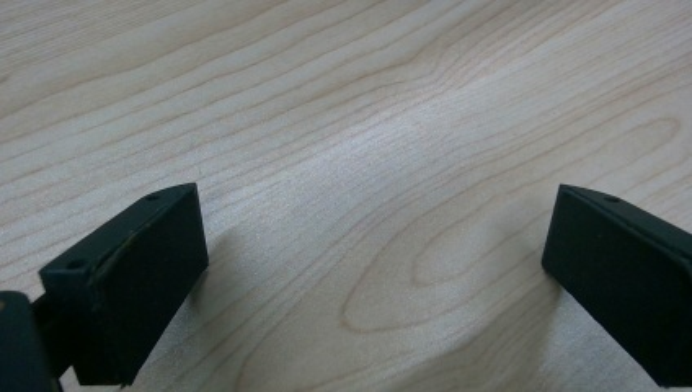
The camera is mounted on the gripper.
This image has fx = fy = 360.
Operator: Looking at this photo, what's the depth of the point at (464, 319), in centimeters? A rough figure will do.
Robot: 6 centimeters
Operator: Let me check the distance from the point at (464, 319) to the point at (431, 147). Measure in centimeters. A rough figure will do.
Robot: 3 centimeters
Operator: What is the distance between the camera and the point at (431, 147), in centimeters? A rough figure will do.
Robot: 7 centimeters
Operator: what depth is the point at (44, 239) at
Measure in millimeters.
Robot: 64 millimeters
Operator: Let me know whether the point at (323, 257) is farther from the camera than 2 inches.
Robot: Yes
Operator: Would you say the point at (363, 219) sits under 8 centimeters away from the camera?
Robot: Yes
